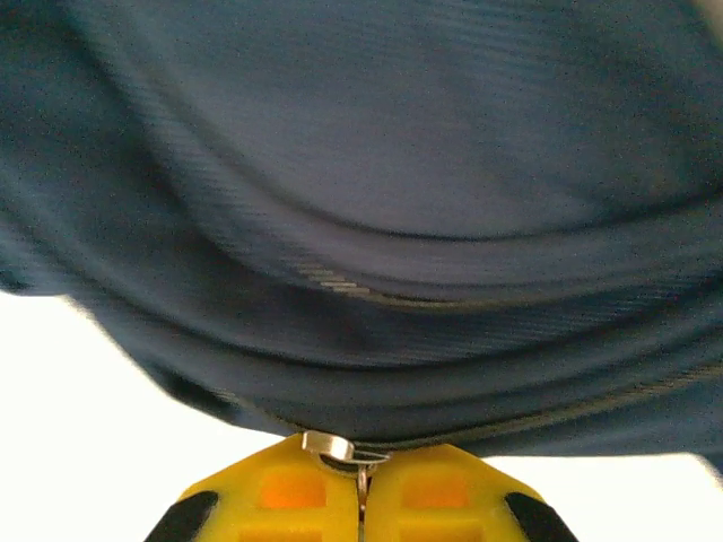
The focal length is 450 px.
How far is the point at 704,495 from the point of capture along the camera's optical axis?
14.6 cm

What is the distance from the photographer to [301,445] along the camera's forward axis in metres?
0.078

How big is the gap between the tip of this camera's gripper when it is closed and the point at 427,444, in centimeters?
1.9

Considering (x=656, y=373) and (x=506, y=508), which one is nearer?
(x=506, y=508)

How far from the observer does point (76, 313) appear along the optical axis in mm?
154

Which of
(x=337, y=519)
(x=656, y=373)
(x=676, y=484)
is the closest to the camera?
(x=337, y=519)

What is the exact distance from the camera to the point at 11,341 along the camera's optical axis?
0.516 ft

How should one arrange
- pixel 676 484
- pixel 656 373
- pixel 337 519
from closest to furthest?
pixel 337 519, pixel 656 373, pixel 676 484

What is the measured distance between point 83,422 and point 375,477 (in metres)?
0.139

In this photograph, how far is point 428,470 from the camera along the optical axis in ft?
0.233

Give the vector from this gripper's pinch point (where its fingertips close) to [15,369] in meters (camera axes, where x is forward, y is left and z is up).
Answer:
(0.066, 0.125, 0.001)

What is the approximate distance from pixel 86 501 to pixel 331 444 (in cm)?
14.0

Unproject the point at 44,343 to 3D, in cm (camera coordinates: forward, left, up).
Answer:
(15.7, 11.2, -2.5)

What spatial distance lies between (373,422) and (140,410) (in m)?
0.112

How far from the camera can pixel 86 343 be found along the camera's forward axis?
0.510 ft

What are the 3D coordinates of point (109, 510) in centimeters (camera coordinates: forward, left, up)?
(16.4, 9.4, -8.8)

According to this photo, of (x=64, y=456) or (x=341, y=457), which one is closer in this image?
(x=341, y=457)

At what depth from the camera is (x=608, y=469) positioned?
0.148 m

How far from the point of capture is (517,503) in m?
0.060

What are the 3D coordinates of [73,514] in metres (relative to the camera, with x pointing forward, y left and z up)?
(0.166, 0.108, -0.090)

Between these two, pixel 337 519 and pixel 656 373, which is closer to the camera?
pixel 337 519

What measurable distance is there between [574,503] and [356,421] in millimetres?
112

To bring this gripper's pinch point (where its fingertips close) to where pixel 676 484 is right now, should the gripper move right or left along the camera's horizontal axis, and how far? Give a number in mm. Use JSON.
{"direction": "right", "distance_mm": 104}

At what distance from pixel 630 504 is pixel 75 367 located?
0.650ft

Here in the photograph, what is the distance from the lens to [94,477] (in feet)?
0.534

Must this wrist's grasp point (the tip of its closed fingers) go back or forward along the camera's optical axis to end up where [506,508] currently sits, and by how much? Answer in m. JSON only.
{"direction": "back", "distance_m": 0.034}
